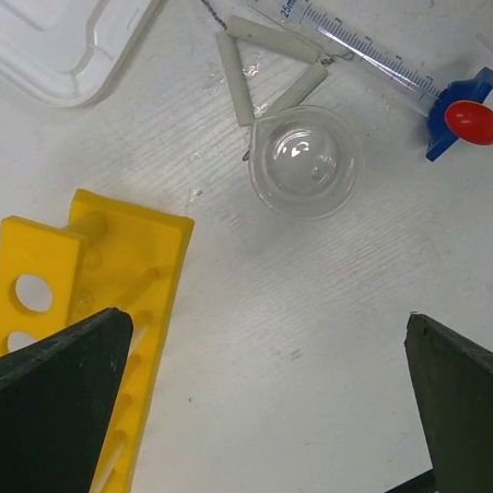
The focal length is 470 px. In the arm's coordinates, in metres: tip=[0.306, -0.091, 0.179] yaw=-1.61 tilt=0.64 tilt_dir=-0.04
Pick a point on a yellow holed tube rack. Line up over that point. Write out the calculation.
Yellow holed tube rack: pixel (105, 261)
Going straight down, the gripper lands at: (277, 230)
Offset right in the image ≈ -0.112 m
Offset up in the image ≈ -0.019 m
Image right, in the arm's axes = (cos(yaw), sin(yaw)) = (cos(-1.61), sin(-1.61)) = (-0.039, -0.999)
Image up, in the arm's axes = (-sin(yaw), cos(yaw)) = (0.999, -0.039)
Move = offset right × image right + offset up × image up = -0.112 × (-0.039, -0.999) + (-0.019) × (0.999, -0.039) = (-0.015, 0.113) m
New position = tip + move = (0.306, -0.091) + (-0.015, 0.113) = (0.291, 0.022) m
Length of the move = √((-0.015)² + 0.113²) = 0.114 m
Lined up to begin with (within 0.02 m)? 0.114 ≥ 0.02, so no
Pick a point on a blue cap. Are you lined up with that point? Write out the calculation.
Blue cap: pixel (472, 90)
Going straight down, the gripper lands at: (277, 230)
Offset right in the image ≈ 0.105 m
Offset up in the image ≈ 0.084 m
Image right, in the arm's axes = (cos(yaw), sin(yaw)) = (cos(-1.61), sin(-1.61)) = (-0.039, -0.999)
Image up, in the arm's axes = (-sin(yaw), cos(yaw)) = (0.999, -0.039)
Move = offset right × image right + offset up × image up = 0.105 × (-0.039, -0.999) + 0.084 × (0.999, -0.039) = (0.080, -0.108) m
New position = tip + move = (0.306, -0.091) + (0.080, -0.108) = (0.386, -0.199) m
Length of the move = √(0.080² + (-0.108)²) = 0.134 m
Lined up (within 0.02 m)? 0.134 ≥ 0.02, so no
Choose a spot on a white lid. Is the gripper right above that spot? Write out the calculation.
White lid: pixel (54, 44)
Going straight down, the gripper lands at: (277, 230)
Offset right in the image ≈ -0.135 m
Offset up in the image ≈ 0.115 m
Image right, in the arm's axes = (cos(yaw), sin(yaw)) = (cos(-1.61), sin(-1.61)) = (-0.039, -0.999)
Image up, in the arm's axes = (-sin(yaw), cos(yaw)) = (0.999, -0.039)
Move = offset right × image right + offset up × image up = -0.135 × (-0.039, -0.999) + 0.115 × (0.999, -0.039) = (0.120, 0.130) m
New position = tip + move = (0.306, -0.091) + (0.120, 0.130) = (0.426, 0.039) m
Length of the move = √(0.120² + 0.130²) = 0.177 m
Lined up (within 0.02 m)? 0.177 ≥ 0.02, so no
